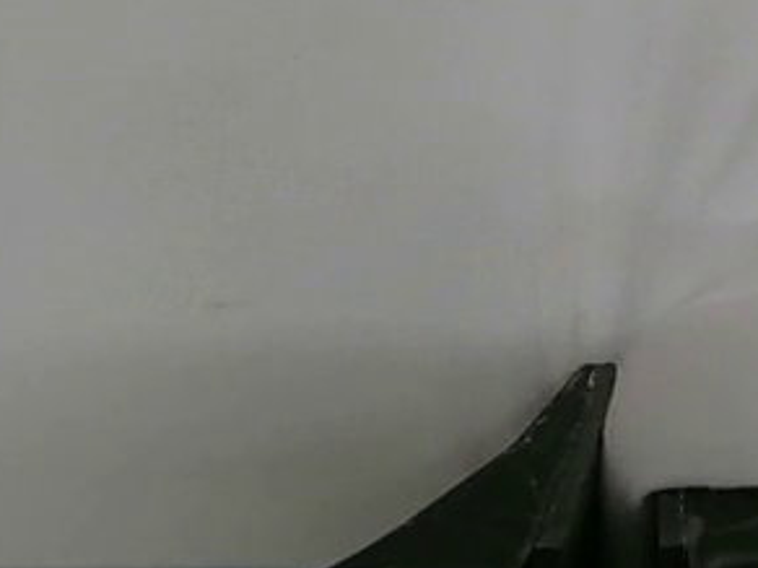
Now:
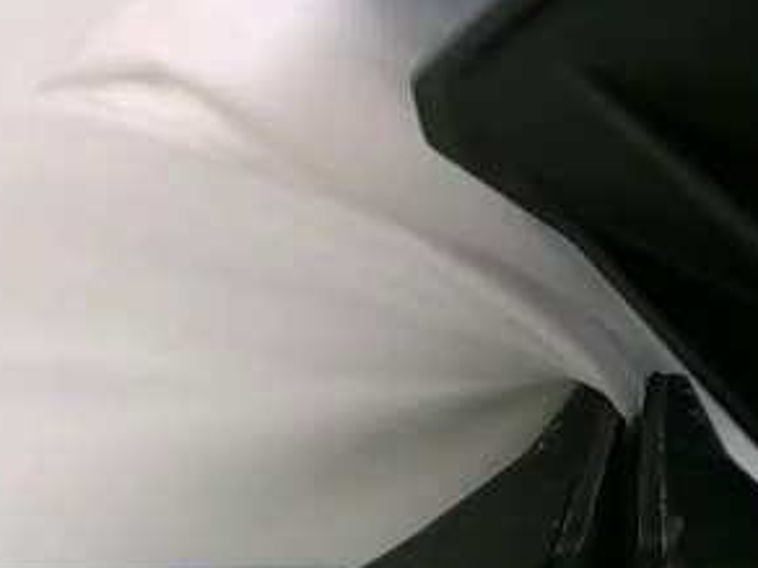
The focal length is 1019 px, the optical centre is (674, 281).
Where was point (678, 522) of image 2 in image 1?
on the gripper
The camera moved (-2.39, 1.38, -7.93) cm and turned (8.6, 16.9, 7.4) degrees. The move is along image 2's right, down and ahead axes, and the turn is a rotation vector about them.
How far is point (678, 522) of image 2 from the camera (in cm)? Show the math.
In image 1: it moves with the camera, so can't triangulate
Depth by eye ~ 8.9 cm
